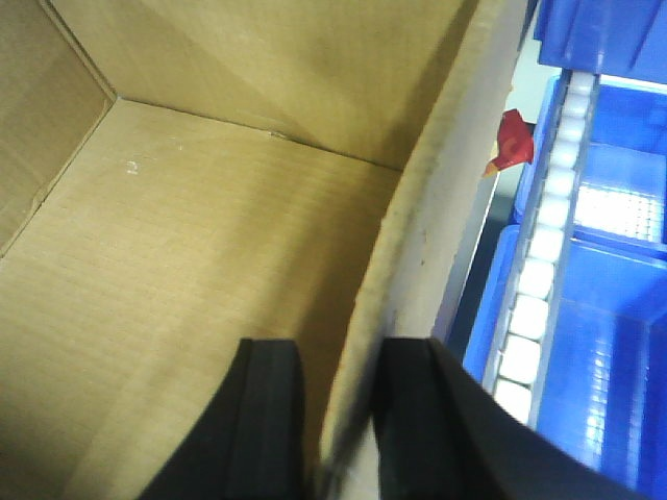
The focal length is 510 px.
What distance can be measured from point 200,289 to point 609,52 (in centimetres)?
45.6

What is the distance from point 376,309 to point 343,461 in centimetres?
3.0

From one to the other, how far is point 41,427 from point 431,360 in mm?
266

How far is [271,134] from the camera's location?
0.358m

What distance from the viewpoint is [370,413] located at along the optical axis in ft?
0.363

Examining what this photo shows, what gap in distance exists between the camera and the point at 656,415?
2.699 feet

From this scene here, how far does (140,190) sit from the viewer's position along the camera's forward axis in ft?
1.159

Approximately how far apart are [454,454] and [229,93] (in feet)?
0.981

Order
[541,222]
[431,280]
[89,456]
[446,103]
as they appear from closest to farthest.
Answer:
[446,103], [431,280], [89,456], [541,222]

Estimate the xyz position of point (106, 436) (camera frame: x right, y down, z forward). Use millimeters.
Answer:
(-119, 107, 275)

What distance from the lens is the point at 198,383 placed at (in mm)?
280

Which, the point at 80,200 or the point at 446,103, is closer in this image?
the point at 446,103

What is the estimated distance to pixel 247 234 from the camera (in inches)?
12.74

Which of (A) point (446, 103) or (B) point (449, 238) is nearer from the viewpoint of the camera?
(A) point (446, 103)

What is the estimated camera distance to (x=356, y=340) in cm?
9.5

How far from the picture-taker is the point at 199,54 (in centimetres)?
31.4

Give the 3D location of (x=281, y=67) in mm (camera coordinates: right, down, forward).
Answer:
(-28, -94, 292)

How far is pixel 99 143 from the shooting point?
1.242 feet

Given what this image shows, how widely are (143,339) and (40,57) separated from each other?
0.196 m

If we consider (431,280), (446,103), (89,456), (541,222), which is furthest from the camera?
(541,222)

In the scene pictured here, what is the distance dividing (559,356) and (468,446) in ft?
2.946

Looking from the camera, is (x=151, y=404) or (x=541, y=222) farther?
(x=541, y=222)

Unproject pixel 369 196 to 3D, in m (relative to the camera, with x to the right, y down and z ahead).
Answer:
(0.023, -0.024, 0.325)
